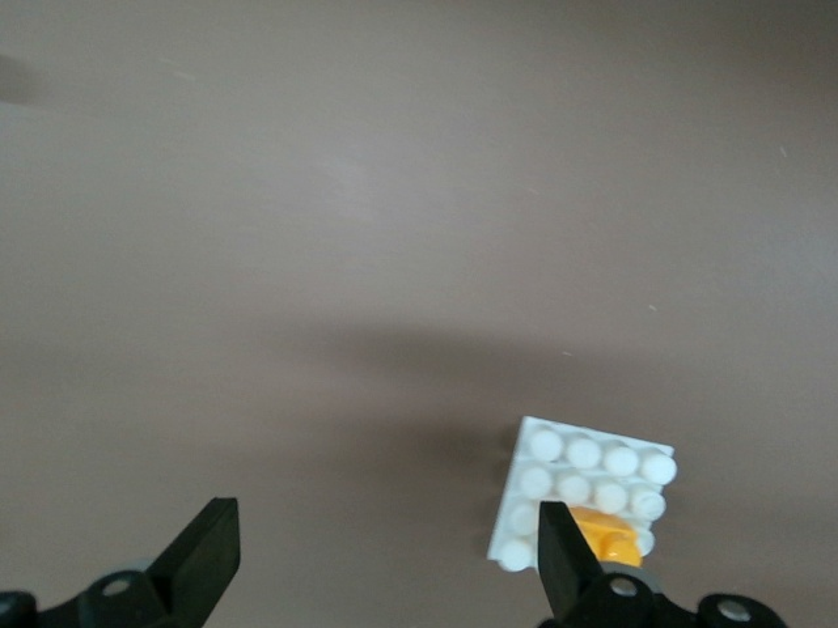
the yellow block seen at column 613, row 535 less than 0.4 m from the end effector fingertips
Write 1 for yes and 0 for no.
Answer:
1
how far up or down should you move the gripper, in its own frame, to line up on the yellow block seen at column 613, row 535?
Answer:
0.120 m down
